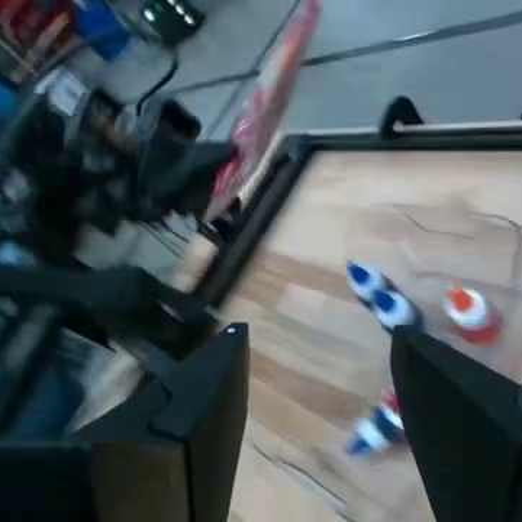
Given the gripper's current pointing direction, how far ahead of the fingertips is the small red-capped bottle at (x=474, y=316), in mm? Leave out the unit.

218

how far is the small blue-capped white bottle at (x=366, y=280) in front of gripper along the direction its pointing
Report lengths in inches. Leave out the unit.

12

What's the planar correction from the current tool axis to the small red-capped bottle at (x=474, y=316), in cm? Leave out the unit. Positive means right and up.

[13, -10]

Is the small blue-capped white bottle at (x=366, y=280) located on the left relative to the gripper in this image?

no

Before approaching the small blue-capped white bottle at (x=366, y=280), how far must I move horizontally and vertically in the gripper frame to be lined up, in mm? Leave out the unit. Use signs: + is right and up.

[68, -110]

